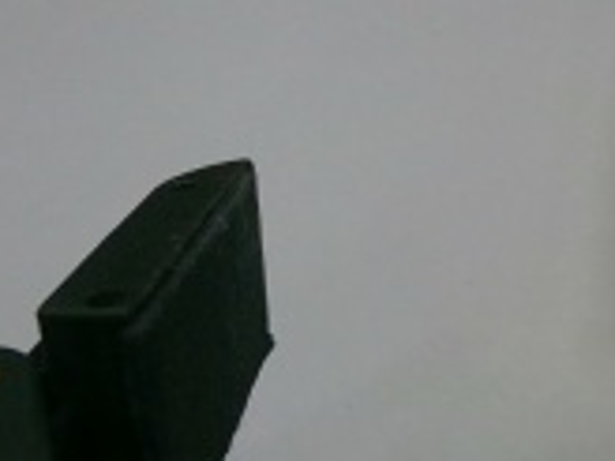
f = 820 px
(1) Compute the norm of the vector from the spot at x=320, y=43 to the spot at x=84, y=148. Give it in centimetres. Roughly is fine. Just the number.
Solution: 10
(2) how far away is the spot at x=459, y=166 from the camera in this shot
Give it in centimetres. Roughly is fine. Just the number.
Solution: 27
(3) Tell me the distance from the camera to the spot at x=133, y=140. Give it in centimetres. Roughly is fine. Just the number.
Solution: 30
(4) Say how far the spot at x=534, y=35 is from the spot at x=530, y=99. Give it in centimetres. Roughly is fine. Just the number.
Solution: 5
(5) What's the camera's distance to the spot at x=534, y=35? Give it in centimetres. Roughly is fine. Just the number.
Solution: 33
